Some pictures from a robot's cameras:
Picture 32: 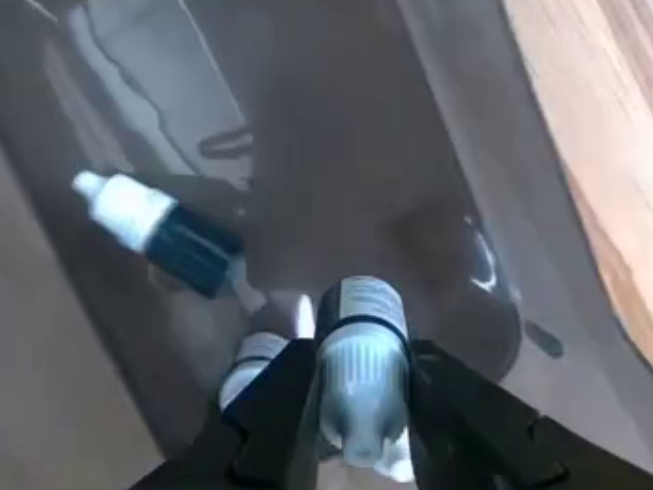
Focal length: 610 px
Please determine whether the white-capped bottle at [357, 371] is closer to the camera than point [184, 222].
Yes.
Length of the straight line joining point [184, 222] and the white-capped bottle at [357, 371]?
8.3 cm.
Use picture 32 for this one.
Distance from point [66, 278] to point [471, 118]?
12.9 cm.
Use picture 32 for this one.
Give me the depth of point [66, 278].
18.2 cm.
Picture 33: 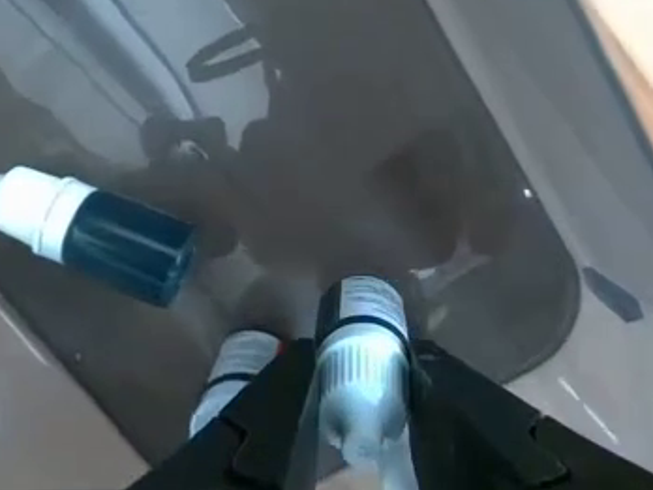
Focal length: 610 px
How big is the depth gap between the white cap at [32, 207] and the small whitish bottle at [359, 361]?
2.4 cm.
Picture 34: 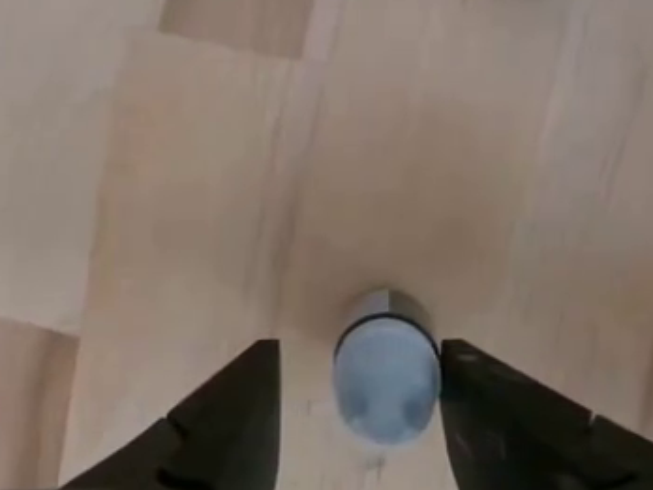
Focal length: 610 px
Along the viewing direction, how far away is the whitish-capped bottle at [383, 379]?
9.5 cm.
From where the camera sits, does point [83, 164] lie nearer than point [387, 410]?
No.
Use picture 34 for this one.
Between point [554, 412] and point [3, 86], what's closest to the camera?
Point [554, 412].
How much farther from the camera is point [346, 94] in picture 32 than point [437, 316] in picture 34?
4.6 cm.
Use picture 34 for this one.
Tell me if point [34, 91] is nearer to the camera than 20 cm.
Yes.
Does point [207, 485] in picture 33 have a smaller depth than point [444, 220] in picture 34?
Yes.
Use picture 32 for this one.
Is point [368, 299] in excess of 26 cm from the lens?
No.
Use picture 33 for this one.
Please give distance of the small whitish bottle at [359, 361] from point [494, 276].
5.7 cm.
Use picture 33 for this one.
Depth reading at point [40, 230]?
12.2 cm.
